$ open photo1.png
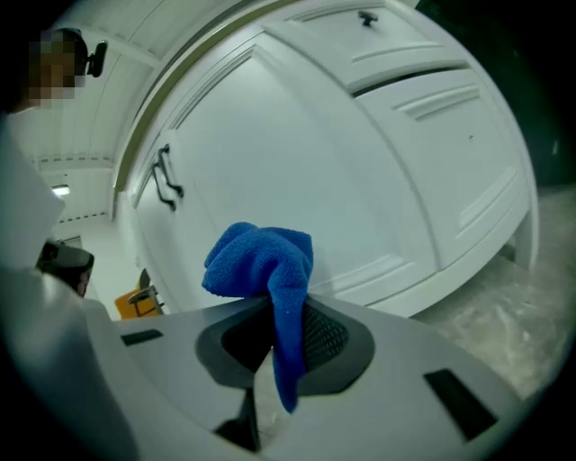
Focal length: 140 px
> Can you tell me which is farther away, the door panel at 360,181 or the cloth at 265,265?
The door panel.
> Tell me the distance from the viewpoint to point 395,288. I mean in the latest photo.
4.9 inches.
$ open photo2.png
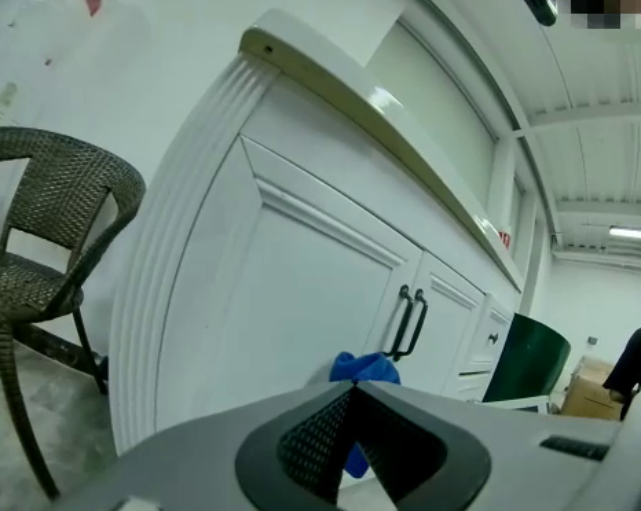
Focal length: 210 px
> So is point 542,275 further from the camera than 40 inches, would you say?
Yes.
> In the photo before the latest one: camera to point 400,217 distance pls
4.7 inches.
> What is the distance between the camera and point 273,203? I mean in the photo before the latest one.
6.2 inches.
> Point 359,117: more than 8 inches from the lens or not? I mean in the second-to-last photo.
No.
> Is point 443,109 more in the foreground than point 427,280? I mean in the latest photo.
No.
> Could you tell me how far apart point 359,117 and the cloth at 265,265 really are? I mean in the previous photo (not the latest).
6.8 inches.
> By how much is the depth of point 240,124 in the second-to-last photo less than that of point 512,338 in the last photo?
18.2 inches.
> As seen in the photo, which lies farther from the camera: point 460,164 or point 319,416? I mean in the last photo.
Point 460,164.
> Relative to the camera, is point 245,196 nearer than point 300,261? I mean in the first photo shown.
No.
